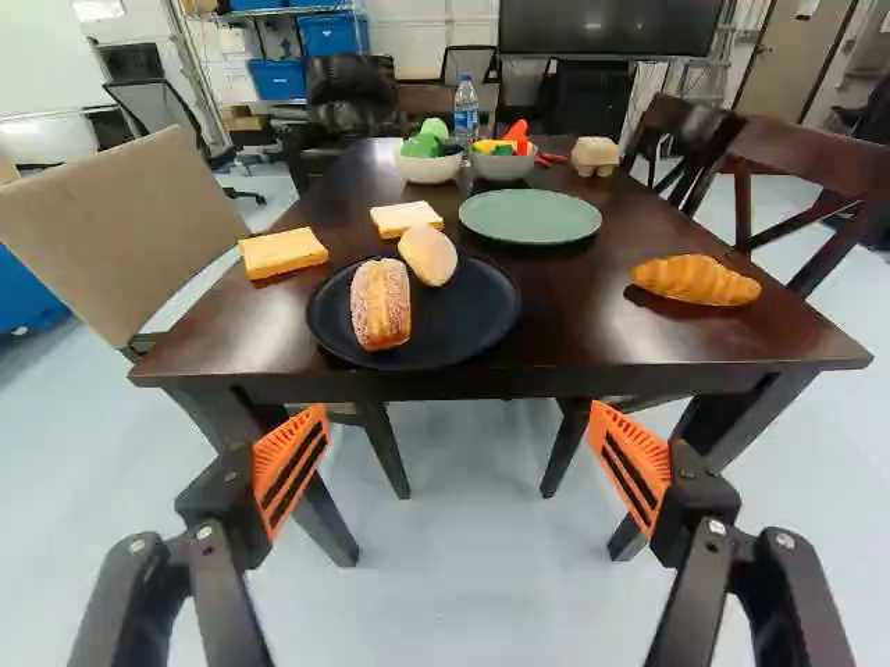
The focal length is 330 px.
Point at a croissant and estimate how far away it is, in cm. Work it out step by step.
Pixel: (696, 281)
Edge pixels: (696, 254), (696, 303)
Size in pixels = 303 - 254 = 49 px
Physical size ~ 5.7 cm
Depth = focal length * physical size / size in pixels = 330 * 5.7 / 49 = 38.4 cm
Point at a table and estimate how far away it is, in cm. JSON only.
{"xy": [598, 331], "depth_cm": 34.9}
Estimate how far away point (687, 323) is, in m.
0.36
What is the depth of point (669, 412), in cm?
113.1
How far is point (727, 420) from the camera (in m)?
0.41
